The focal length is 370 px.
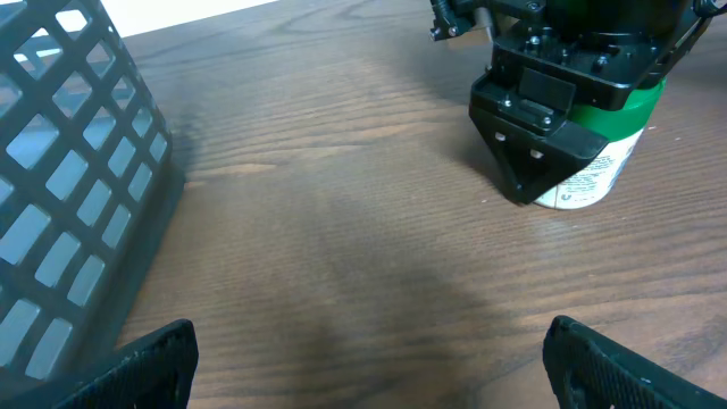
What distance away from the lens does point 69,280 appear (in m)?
0.186

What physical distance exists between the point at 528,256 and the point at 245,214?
0.654 ft

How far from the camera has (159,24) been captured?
52.7cm

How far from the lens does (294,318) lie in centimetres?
22.2

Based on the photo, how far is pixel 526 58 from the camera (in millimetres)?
166

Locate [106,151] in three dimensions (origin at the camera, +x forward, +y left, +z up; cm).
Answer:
(21.1, 15.1, 3.1)

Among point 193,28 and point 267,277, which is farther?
point 193,28

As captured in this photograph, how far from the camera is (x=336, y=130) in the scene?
0.323m

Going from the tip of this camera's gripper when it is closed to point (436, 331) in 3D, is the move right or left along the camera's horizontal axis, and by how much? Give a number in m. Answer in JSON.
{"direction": "right", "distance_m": 0.040}

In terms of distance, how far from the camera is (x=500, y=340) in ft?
0.650

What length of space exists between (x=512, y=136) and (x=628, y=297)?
11.3 cm

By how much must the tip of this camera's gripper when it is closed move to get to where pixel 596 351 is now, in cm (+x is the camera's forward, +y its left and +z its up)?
(-2.3, -4.7, 0.5)

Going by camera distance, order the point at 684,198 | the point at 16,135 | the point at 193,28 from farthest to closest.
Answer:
the point at 193,28, the point at 684,198, the point at 16,135

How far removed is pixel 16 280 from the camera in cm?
15.8

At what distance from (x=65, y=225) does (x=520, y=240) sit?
25.4 cm

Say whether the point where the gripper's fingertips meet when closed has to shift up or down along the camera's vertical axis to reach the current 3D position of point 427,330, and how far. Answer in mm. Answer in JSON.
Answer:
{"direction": "down", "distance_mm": 36}

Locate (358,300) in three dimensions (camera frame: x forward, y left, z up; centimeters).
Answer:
(22.3, 0.5, -5.8)

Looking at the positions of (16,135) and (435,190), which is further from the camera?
(435,190)

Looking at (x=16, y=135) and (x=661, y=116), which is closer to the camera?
(x=16, y=135)

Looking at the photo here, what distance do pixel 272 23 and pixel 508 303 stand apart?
44.2 centimetres

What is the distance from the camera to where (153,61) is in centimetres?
45.5

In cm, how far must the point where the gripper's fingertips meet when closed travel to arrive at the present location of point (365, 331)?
12.2

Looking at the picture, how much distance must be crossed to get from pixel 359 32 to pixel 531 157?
0.301m

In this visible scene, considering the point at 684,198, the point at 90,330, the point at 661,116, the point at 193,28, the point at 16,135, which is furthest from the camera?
the point at 193,28

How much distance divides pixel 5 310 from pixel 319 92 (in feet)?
0.921

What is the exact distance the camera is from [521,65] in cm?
17.0

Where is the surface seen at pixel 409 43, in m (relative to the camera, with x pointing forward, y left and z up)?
(0.394, -0.046, 0.173)
